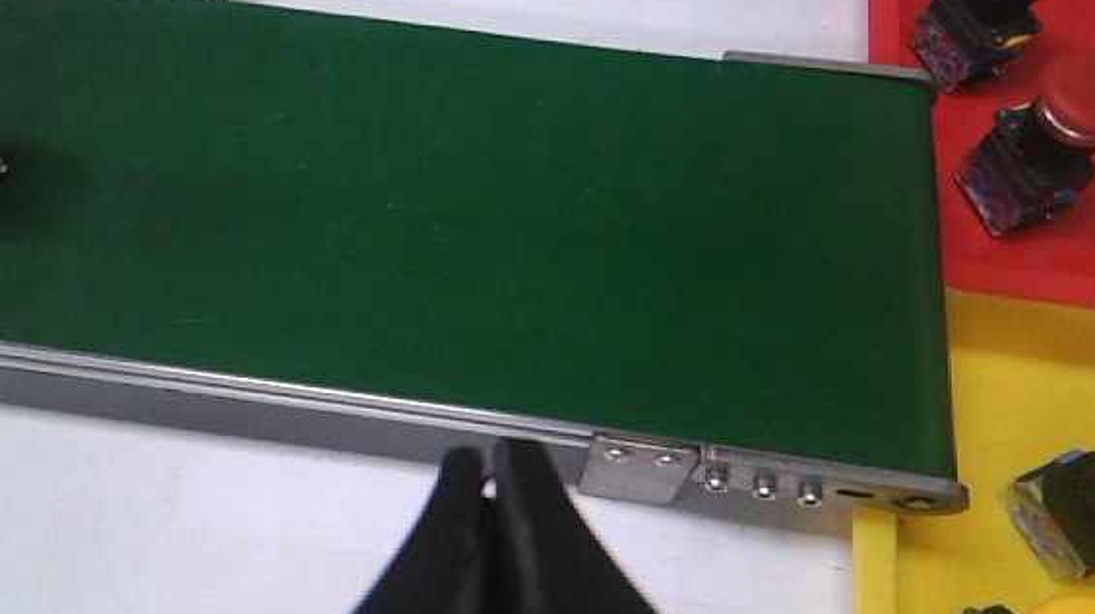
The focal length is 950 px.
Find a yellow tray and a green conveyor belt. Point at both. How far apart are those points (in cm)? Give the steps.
Yellow tray: at (1032, 363), depth ≈ 37.2 cm
Green conveyor belt: at (615, 241), depth ≈ 32.3 cm
Gap in the image plane ≈ 17.3 cm
Depth gap = 37.2 - 32.3 = 4.9 cm
Distance = √(gap in the image plane² + depth gap²) = √(17.3² + 4.9²) = 18.0 cm
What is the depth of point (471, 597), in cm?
8.1
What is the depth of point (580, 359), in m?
0.304
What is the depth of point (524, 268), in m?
0.319
